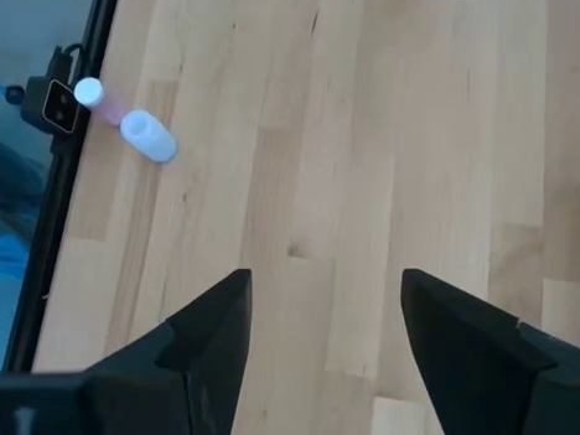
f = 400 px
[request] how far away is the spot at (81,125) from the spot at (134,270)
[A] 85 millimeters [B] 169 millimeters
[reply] [B] 169 millimeters
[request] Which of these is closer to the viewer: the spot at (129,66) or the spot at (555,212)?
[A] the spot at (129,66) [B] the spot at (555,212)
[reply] [B] the spot at (555,212)
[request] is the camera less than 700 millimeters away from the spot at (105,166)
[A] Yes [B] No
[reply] [A] Yes
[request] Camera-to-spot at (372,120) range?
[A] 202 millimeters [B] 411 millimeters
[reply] [B] 411 millimeters
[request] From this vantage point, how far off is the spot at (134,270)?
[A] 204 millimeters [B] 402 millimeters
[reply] [B] 402 millimeters
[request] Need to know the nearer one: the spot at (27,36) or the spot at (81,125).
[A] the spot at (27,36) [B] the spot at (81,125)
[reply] [B] the spot at (81,125)
